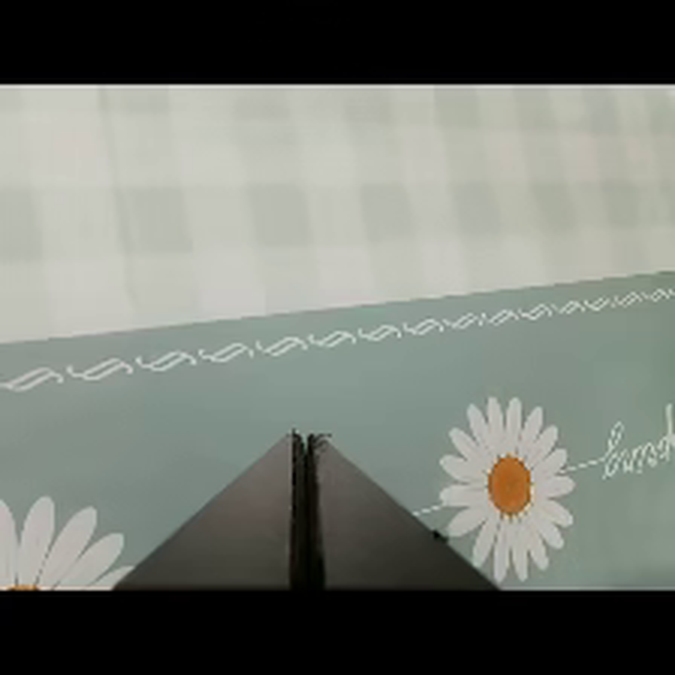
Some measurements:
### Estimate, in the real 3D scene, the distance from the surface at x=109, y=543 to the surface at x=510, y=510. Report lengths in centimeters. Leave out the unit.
26.4

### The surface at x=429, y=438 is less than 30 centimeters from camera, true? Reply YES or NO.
NO.

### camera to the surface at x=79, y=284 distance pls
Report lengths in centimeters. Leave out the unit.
36.8

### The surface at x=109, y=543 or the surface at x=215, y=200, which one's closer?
surface at x=109, y=543

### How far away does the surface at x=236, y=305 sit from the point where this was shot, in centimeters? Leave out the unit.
40.9

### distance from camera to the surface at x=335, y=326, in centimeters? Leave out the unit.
43.9

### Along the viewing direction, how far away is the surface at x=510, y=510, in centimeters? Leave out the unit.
48.3

